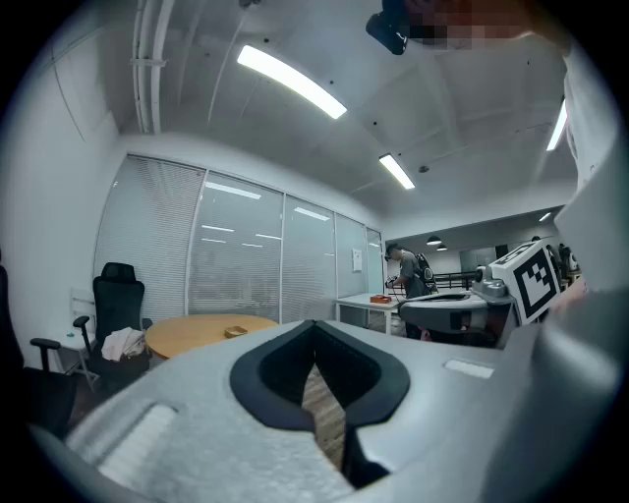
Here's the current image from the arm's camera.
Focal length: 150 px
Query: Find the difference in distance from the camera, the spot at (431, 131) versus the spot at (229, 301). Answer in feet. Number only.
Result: 1.9
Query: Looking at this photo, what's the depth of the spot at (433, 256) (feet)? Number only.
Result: 14.3
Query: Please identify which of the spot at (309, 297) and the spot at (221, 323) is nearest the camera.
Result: spot at (221, 323)
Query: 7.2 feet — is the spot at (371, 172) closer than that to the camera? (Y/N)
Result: N.
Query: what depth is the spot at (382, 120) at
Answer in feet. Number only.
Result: 7.0
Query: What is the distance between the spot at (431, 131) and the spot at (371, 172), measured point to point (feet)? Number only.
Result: 5.6
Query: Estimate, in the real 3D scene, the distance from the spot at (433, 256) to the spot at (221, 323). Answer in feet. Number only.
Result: 19.6
